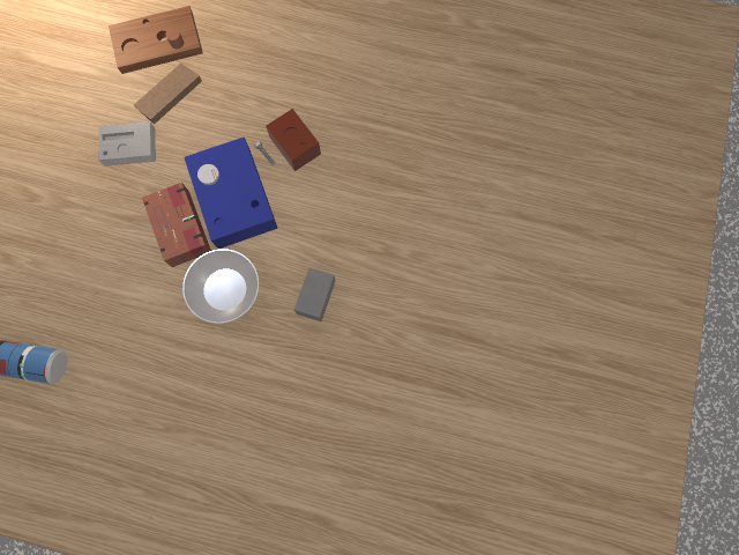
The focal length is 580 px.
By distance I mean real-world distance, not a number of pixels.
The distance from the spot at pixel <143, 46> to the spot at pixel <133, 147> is 20cm.
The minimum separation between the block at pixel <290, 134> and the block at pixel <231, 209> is 4cm.
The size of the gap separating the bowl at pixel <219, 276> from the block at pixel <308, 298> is 6cm.
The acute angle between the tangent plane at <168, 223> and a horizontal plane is 0 deg.
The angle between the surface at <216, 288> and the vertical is 90 deg.
